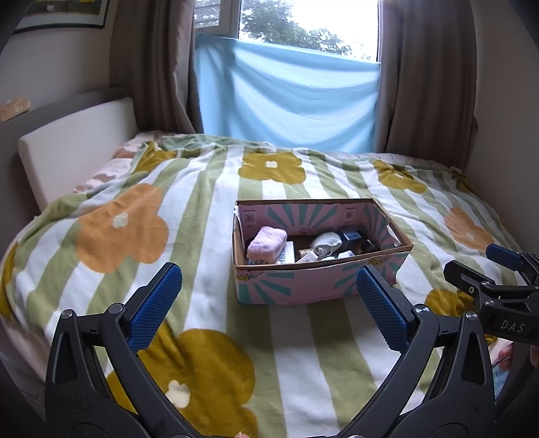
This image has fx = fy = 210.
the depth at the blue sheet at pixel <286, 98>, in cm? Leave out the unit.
107.1

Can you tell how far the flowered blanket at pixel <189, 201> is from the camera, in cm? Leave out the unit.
51.3

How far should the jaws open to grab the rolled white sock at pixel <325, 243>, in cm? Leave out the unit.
4.6

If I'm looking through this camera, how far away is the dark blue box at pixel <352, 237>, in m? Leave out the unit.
0.427

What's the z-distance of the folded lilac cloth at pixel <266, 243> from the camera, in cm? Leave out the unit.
36.0

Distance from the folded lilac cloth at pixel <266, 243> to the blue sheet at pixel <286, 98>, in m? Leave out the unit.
0.990

